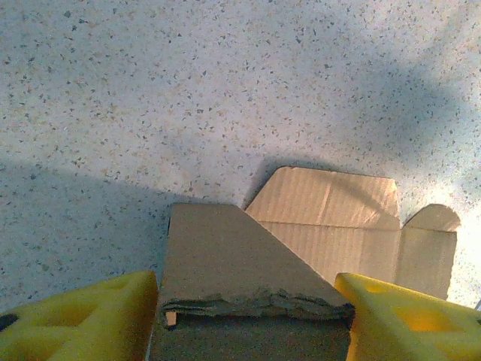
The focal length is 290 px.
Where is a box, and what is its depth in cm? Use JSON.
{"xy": [248, 263], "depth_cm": 9.6}
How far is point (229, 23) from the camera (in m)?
0.22
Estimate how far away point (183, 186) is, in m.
0.22
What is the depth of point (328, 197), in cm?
24.9
